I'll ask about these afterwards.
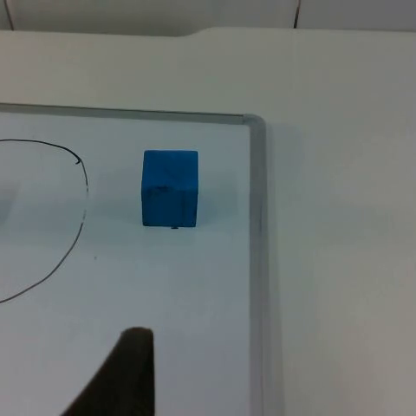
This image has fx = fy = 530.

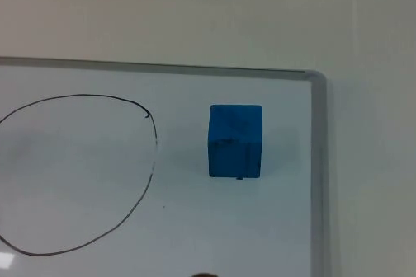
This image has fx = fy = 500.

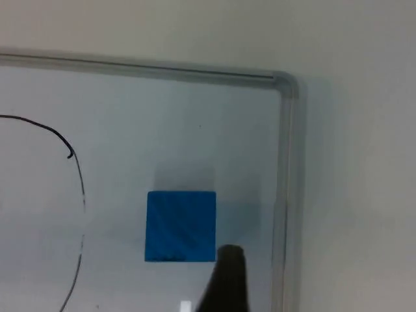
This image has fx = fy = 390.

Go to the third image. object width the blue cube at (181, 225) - 0.048 m
